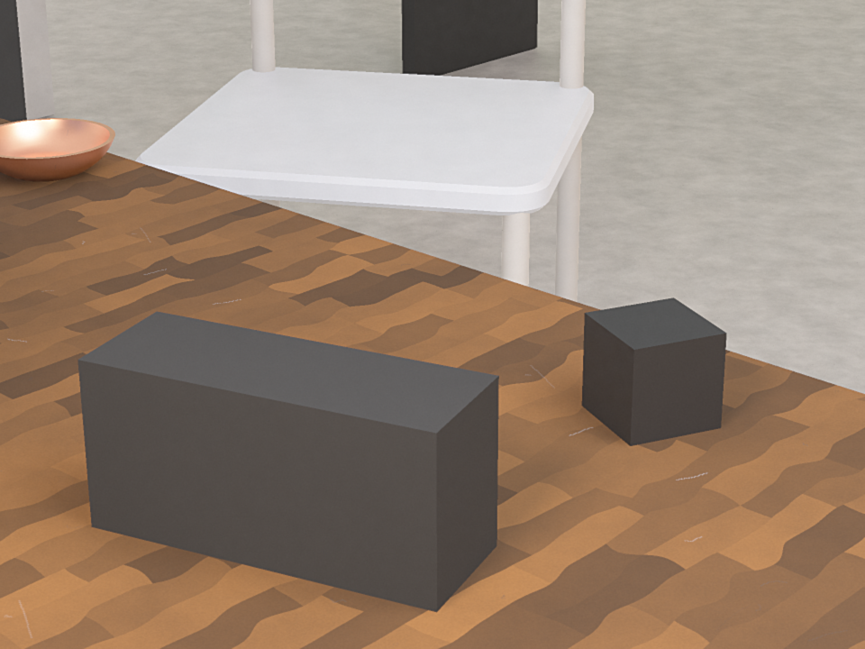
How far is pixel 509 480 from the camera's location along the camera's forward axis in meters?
0.682

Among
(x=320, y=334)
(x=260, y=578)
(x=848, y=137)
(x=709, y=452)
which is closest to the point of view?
(x=260, y=578)

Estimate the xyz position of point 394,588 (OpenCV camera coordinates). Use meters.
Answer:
(-0.012, 0.085, 0.601)

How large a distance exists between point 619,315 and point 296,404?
0.584 feet

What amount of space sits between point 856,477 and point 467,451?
6.64 inches

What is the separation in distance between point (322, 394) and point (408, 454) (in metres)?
0.039

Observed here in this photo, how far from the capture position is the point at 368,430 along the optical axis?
58.4cm

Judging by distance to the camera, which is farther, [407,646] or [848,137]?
[848,137]

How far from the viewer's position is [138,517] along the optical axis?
63.9 cm

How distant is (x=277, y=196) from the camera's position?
1.903m

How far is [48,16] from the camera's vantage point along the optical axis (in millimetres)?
4571

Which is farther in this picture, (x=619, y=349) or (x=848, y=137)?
(x=848, y=137)

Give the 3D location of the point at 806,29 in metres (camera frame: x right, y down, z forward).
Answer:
(0.889, -0.701, 4.423)

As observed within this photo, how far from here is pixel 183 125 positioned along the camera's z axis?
2.058 m

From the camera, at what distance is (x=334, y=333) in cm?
81.2

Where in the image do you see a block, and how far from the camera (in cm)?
(294, 456), 60.0 cm

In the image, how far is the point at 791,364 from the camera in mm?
2590

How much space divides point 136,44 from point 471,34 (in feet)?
2.637
